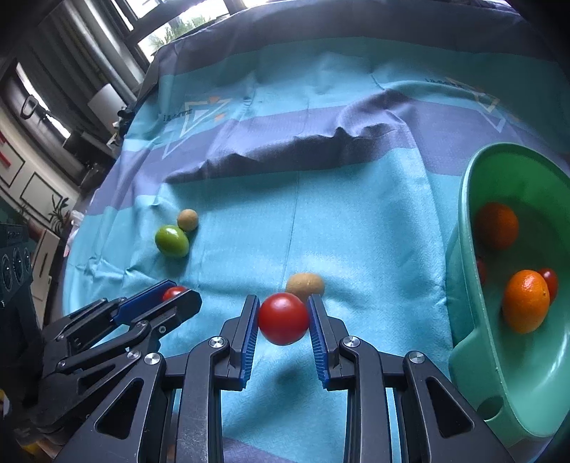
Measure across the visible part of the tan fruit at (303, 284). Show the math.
Actual size ≈ 2.5 cm
Endpoints: (290, 276), (321, 294)
Apparent size = √((321 - 290)² + (294 - 276)²) = 36 px
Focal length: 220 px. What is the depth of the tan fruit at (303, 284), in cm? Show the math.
Distance = focal length × actual size / apparent size = 220 × 2.5 / 36 = 15.3 cm
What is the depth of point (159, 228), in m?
0.213
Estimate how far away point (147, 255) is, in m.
0.212
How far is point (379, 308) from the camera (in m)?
0.140
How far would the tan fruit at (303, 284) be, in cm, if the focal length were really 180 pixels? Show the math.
Distance = focal length × actual size / apparent size = 180 × 2.5 / 36 = 12.5 cm
